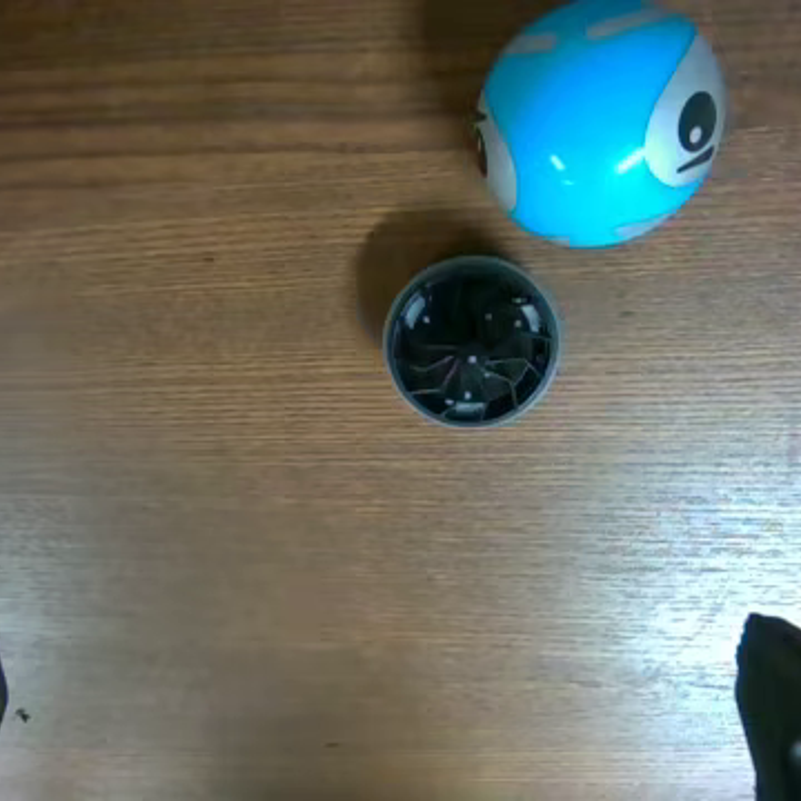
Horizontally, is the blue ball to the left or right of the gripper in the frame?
Right.
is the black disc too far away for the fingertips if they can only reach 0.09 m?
Yes.
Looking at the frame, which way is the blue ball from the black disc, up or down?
Up.
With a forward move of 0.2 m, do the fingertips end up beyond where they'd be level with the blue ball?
Yes.
